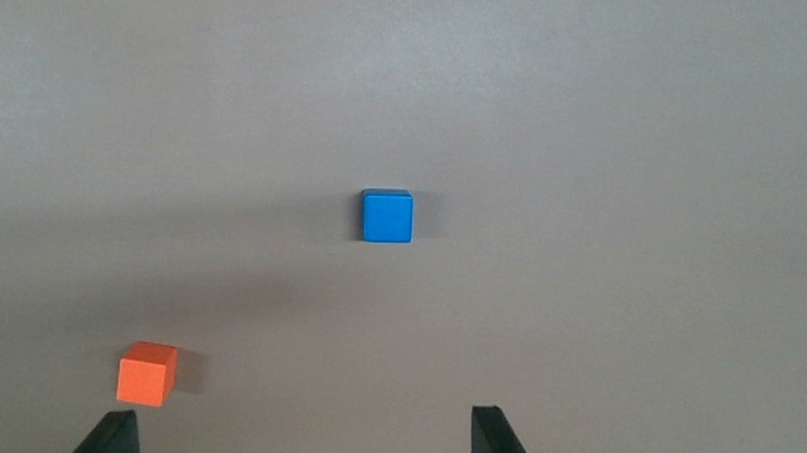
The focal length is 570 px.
Prompt: Which side of the blue block @ (386, 208) is the inner side, facing the orange-red cube @ (149, 363), in the image, right or left?
Response: left

Prompt: Which horizontal direction in the image must a gripper holding the blue block @ (386, 208) go to deliver it to the orange-red cube @ (149, 363), right or left?
Response: left

